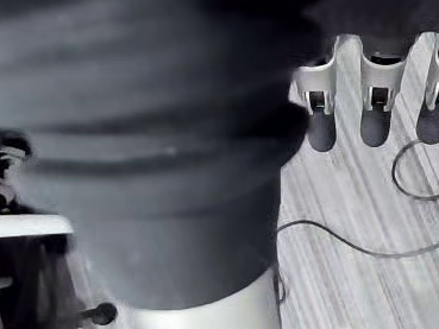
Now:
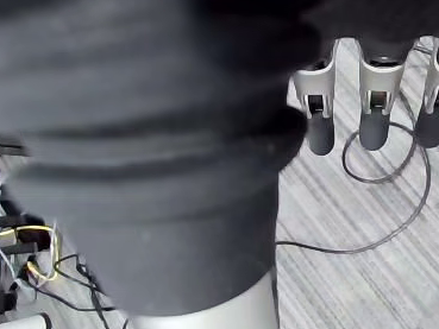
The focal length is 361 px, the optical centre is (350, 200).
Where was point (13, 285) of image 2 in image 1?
hidden
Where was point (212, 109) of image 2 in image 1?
on the gripper
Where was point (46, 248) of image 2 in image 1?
hidden
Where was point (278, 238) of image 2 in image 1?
[313, 219]
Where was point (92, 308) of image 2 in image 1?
hidden
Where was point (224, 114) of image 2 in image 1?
on the gripper
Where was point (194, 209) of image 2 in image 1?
on the gripper
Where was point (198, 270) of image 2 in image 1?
on the gripper
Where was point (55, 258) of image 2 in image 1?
hidden
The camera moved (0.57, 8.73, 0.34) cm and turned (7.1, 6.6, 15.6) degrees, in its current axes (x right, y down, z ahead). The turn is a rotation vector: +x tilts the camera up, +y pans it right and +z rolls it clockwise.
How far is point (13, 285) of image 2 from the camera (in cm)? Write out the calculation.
Match in image 1: hidden, so can't triangulate
Depth by eye ≈ 105.5 cm
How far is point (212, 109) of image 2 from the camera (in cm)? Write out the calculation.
Match in image 1: it moves with the camera, so can't triangulate
Depth by eye ≈ 4.9 cm
